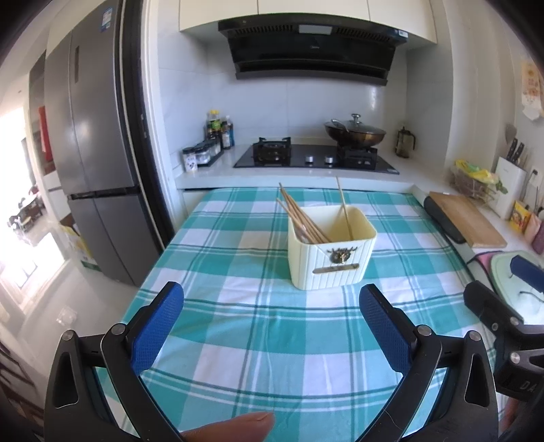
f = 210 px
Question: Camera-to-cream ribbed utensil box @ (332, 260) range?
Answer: 37 cm.

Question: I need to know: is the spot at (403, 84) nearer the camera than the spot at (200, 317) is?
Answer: No.

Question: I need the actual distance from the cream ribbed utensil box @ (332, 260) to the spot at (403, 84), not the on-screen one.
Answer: 134 cm.

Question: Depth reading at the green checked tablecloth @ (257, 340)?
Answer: 33 cm.

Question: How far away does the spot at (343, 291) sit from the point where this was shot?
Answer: 41 cm.

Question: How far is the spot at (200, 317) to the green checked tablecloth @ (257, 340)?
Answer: 12 cm.

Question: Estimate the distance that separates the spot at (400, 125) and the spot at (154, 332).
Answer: 152 cm.

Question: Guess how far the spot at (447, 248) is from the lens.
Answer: 46 cm.

